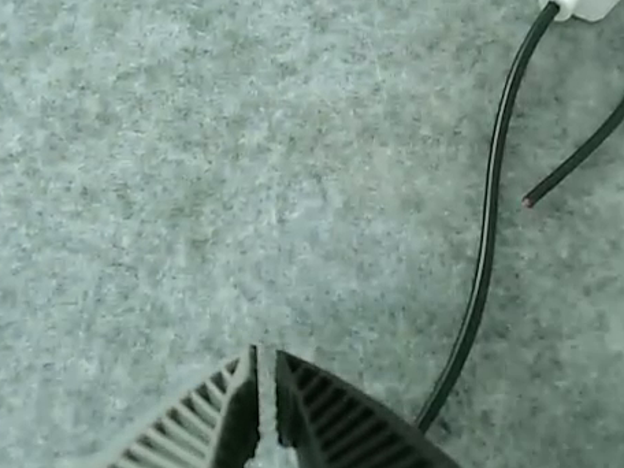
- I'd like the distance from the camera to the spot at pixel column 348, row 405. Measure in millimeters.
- 108 mm.
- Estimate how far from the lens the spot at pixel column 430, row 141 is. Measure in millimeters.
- 164 mm.
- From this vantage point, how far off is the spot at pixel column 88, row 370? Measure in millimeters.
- 154 mm.
